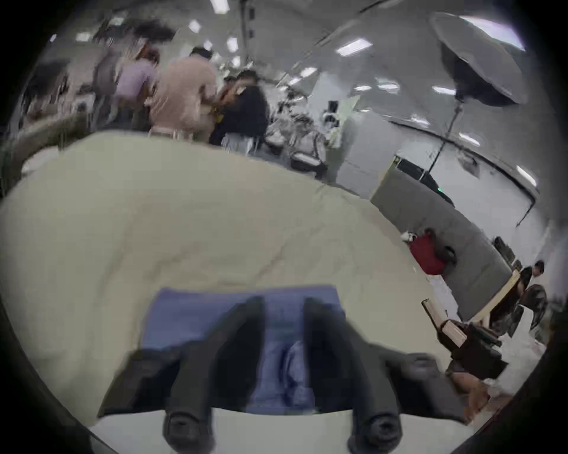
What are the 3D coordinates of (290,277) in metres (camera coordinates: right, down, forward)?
(0.011, 0.094, 0.308)

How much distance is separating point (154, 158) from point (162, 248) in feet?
1.441

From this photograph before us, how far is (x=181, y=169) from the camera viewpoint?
0.463m

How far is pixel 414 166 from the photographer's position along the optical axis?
321.2cm

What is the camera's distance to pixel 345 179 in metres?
3.174

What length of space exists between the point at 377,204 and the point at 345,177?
2217 millimetres

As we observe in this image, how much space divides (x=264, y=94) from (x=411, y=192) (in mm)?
1619

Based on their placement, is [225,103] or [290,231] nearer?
[290,231]

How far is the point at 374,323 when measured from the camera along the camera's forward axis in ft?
0.934

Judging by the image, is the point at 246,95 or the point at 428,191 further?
the point at 246,95

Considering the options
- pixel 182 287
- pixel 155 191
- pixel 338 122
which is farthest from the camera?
pixel 338 122

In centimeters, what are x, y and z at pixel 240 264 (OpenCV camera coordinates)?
(-7.7, 6.4, 28.3)

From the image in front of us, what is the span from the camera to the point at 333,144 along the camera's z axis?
3113mm

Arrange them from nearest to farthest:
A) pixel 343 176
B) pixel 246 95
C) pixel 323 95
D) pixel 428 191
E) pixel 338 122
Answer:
1. pixel 428 191
2. pixel 246 95
3. pixel 338 122
4. pixel 343 176
5. pixel 323 95

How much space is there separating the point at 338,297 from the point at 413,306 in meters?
0.310

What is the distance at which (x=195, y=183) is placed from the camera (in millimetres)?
432

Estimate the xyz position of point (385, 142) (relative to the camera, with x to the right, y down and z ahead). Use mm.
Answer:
(2020, -1713, 2686)

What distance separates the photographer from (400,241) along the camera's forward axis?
79.5 cm

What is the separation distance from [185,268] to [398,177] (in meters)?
1.313

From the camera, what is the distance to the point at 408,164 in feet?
11.020

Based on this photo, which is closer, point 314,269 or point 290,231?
point 314,269

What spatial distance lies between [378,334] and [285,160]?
3621 mm

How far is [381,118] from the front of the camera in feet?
7.890
